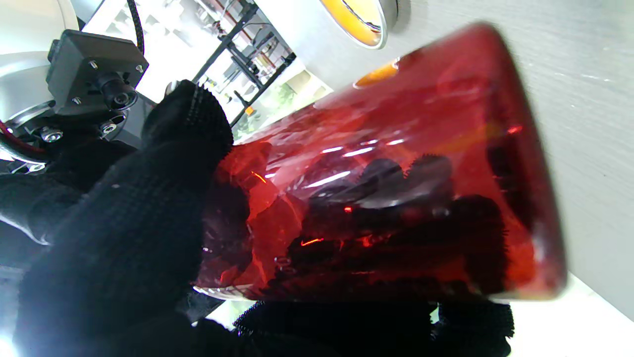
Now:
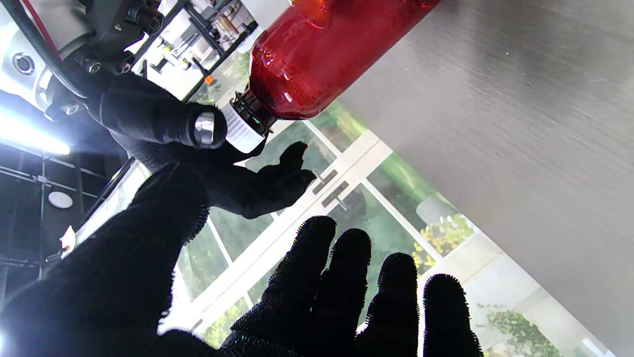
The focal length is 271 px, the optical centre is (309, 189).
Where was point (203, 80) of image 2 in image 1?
[244, 111]
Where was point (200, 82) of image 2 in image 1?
[241, 113]
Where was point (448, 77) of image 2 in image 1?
[538, 87]
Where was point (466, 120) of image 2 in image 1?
[559, 138]
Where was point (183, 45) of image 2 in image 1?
[225, 81]
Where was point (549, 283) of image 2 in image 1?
out of view
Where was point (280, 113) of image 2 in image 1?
moved
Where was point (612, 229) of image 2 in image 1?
out of view
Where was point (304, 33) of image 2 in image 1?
moved
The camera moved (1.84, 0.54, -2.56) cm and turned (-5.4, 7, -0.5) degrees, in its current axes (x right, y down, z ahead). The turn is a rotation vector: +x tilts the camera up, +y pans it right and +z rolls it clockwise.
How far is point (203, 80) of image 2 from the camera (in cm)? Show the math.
Match in image 1: (244, 111)
Lens distortion: small
With the camera's turn undone = (244, 111) rotated by (5.4, -7, 0.5) degrees = (206, 78)
Disparity in x = 206 - 203 = 3 px, too small to triangulate
Depth ~ 99.8 cm
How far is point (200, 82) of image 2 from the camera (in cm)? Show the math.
Match in image 1: (241, 113)
Lens distortion: small
With the camera's turn undone = (241, 113) rotated by (5.4, -7, 0.5) degrees = (202, 80)
Disparity in x = 202 - 200 = 2 px, too small to triangulate
Depth ~ 100.6 cm
